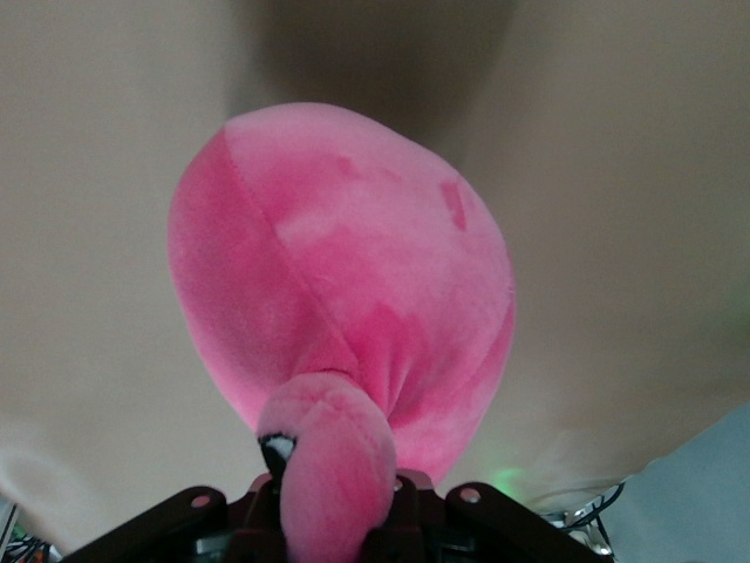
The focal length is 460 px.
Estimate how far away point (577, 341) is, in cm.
56.2
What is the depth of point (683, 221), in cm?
42.8
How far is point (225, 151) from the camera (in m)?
0.191
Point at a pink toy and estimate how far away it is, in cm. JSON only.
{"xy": [342, 272], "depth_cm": 17.0}
